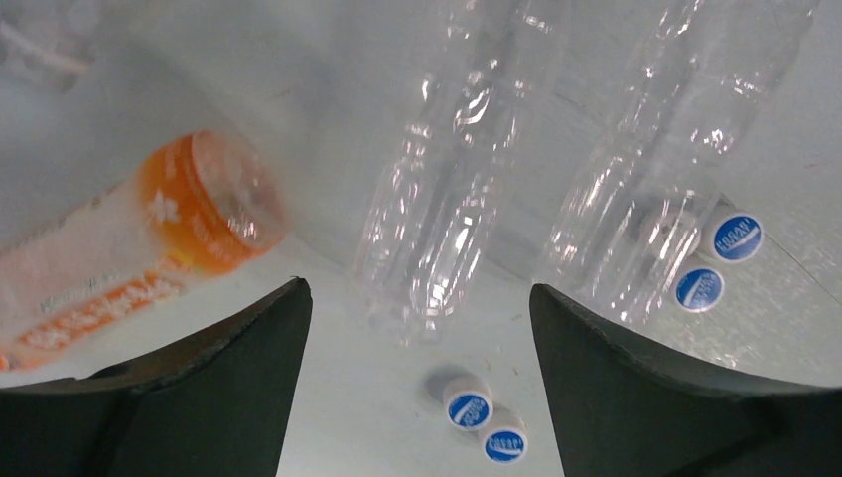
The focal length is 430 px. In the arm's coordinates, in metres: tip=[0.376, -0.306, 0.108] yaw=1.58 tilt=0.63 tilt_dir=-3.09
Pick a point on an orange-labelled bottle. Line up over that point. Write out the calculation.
Orange-labelled bottle: pixel (190, 214)
Where the gripper would land: (424, 228)
Offset right in the picture ≈ -0.097 m
Offset up in the picture ≈ 0.021 m
Picture right, in the arm's axes = (cos(yaw), sin(yaw)) = (cos(1.58), sin(1.58)) = (-0.009, 1.000)
Picture up, in the arm's axes = (-sin(yaw), cos(yaw)) = (-1.000, -0.009)
Move = offset right × picture right + offset up × picture up = -0.097 × (-0.009, 1.000) + 0.021 × (-1.000, -0.009) = (-0.020, -0.097) m
Goal = tip + move = (0.376, -0.306) + (-0.020, -0.097) = (0.356, -0.403) m
Length of the move = √((-0.020)² + (-0.097)²) = 0.099 m
Lined up before moving (within 0.02 m)? 0.099 ≥ 0.02, so no
